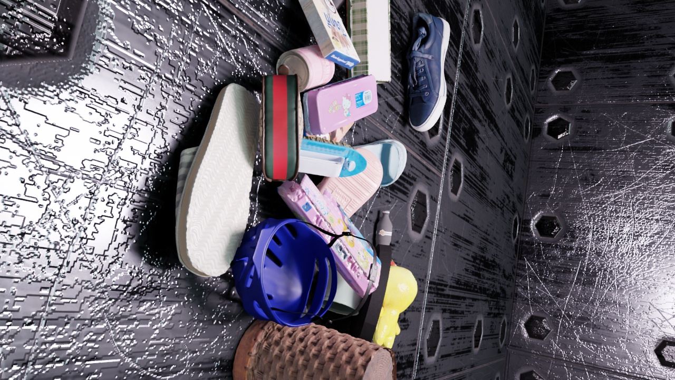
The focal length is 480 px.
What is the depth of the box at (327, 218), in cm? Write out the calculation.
Edge pixels: (291, 181), (375, 290)
True size across the line of sight: about 22.8 cm
Size in the image = sqrt((375 - 291)^2 + (290 - 181)^2) = 138 px
Depth = focal length * true size / size in the image = 480 * 22.8 / 138 = 79.3 cm
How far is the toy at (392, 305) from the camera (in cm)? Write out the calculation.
Edge pixels: (406, 268), (386, 347)
True size across the line of sight: about 18.7 cm
Size in the image = sqrt((406 - 386)^2 + (347 - 268)^2) = 81 px
Depth = focal length * true size / size in the image = 480 * 18.7 / 81 = 110.8 cm
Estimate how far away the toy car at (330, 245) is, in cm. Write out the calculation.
Edge pixels: (324, 237), (317, 271)
True size across the line of sight: about 6.5 cm
Size in the image = sqrt((324 - 317)^2 + (271 - 237)^2) = 35 px
Depth = focal length * true size / size in the image = 480 * 6.5 / 35 = 89.1 cm
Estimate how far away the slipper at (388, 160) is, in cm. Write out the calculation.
Edge pixels: (363, 144), (391, 184)
True size across the line of sight: about 10.4 cm
Size in the image = sqrt((391 - 363)^2 + (184 - 144)^2) = 49 px
Depth = focal length * true size / size in the image = 480 * 10.4 / 49 = 101.9 cm
